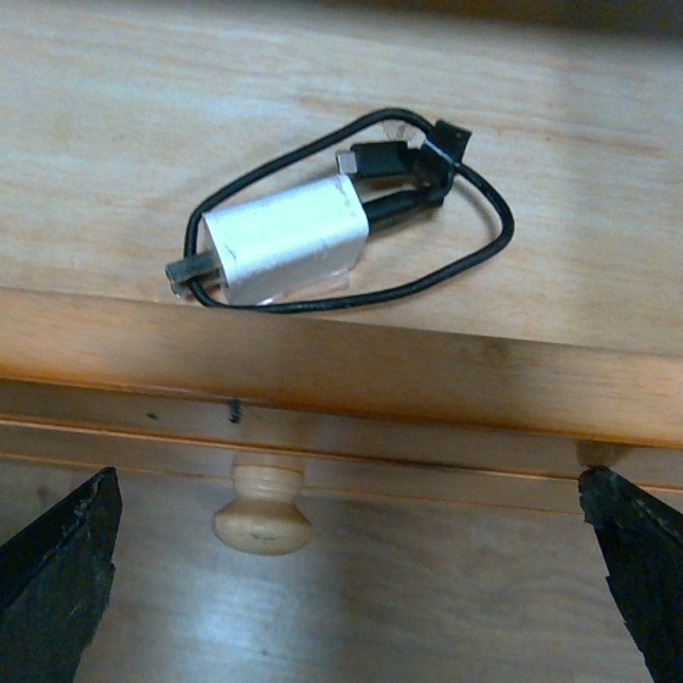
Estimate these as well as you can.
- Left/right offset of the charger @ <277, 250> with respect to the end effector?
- 1.5 centimeters left
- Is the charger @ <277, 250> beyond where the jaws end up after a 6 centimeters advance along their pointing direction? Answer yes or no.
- Yes
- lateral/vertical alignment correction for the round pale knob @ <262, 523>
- 1.6 centimeters left, 2.5 centimeters down
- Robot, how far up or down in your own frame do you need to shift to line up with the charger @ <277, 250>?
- 1.2 centimeters up
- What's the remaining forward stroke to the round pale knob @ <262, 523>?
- Approx. 1.4 centimeters
